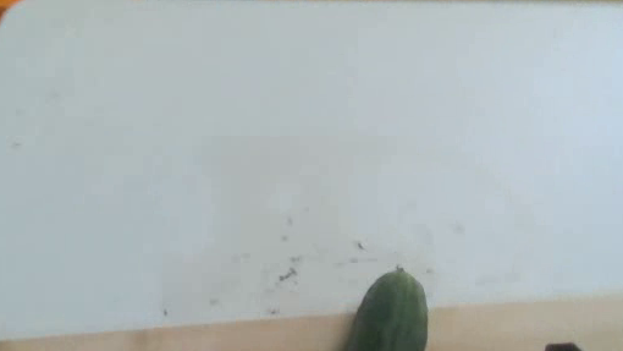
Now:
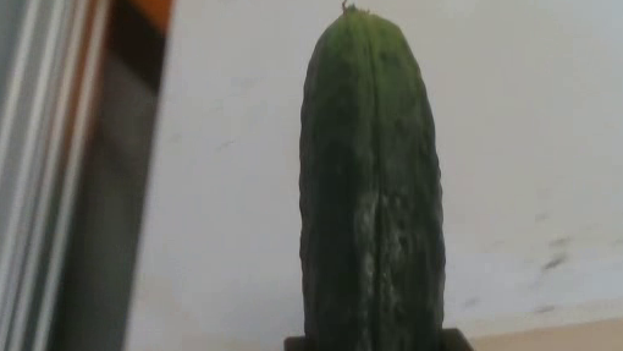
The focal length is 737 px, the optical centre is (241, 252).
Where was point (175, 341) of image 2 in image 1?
out of view
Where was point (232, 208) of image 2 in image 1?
[9, 205]
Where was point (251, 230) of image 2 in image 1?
[22, 226]
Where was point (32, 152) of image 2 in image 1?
out of view
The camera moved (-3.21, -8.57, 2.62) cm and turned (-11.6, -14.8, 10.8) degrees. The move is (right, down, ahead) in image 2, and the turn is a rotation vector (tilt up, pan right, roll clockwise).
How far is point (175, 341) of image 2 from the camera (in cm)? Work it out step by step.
Same point in image 1: out of view, so can't triangulate
Estimated depth ≈ 44.9 cm
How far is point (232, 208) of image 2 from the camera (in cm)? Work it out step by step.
Same point in image 1: (9, 205)
Lens distortion: small
With the camera's turn undone = (9, 205) rotated by (11.6, 14.8, -10.8) degrees = (184, 84)
Disparity in y = 84 - 208 = -124 px
Pixels from centre = 84 - 252 = -168 px
Depth = (focal length × move down - pixels from centre × move ahead) / disparity = (737 × (-8.57) - (-168) × 2.62) / (-124) = (-6316.09 - (-440.16)) / (-124) = -5875.93 / (-124) = 47.4 cm
